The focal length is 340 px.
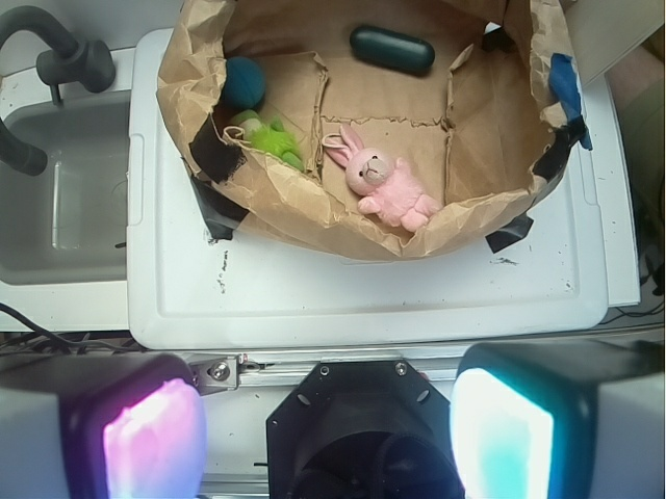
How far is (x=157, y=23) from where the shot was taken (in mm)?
306

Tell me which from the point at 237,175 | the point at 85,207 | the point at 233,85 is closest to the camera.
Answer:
the point at 237,175

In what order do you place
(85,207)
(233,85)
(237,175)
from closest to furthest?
(237,175) < (233,85) < (85,207)

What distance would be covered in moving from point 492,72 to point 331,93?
0.141 meters

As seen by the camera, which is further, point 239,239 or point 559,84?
point 239,239

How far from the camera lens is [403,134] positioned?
0.287 metres

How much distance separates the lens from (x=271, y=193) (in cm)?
17.3

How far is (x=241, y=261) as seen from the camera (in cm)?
29.2

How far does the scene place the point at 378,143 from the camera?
28.6cm

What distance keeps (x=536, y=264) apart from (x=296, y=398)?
0.228 meters

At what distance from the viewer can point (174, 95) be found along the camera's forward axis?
7.40 inches

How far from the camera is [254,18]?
266 millimetres

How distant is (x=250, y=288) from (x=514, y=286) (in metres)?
0.222

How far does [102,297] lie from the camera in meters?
0.321

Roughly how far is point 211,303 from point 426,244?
19.6 cm

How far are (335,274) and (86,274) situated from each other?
0.242 m

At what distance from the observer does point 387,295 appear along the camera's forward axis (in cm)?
28.4

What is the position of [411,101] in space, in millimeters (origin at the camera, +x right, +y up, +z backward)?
(82, 132, -291)

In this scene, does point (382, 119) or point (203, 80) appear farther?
point (382, 119)

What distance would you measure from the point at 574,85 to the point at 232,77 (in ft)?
0.765

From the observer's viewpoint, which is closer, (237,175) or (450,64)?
(237,175)

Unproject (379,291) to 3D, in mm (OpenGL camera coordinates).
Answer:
(52, -31, -284)

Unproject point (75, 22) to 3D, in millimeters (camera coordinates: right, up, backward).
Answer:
(-226, 218, -290)
